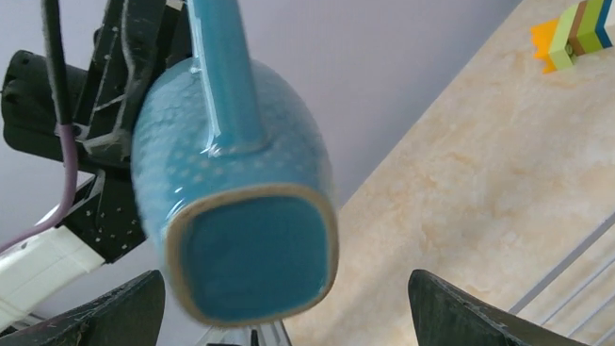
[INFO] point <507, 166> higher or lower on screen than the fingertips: higher
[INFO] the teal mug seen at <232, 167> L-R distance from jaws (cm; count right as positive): -1.3
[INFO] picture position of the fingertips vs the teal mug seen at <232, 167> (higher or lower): lower
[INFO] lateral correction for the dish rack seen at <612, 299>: right
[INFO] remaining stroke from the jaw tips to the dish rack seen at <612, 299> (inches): 3.7
